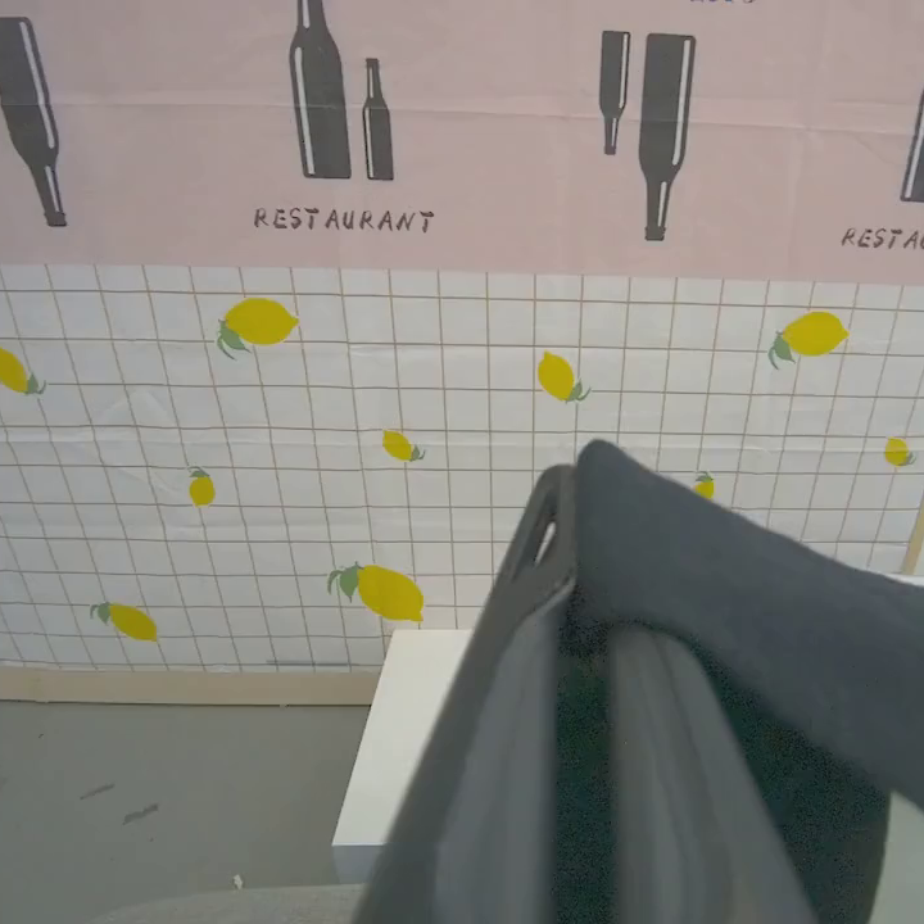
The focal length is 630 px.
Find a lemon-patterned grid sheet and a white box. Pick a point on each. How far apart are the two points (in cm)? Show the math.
Lemon-patterned grid sheet: at (377, 425), depth ≈ 70.8 cm
White box: at (397, 757), depth ≈ 66.3 cm
Gap in the image plane ≈ 35.6 cm
Depth gap = 70.8 - 66.3 = 4.5 cm
Total distance = sqrt(gap in the image plane^2 + depth gap^2) = sqrt(35.6^2 + 4.5^2) = 35.9 cm
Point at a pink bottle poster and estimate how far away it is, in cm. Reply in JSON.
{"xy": [506, 127], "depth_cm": 58.9}
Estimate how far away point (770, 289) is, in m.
0.665
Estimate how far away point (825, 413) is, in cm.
72.6
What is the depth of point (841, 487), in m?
0.766
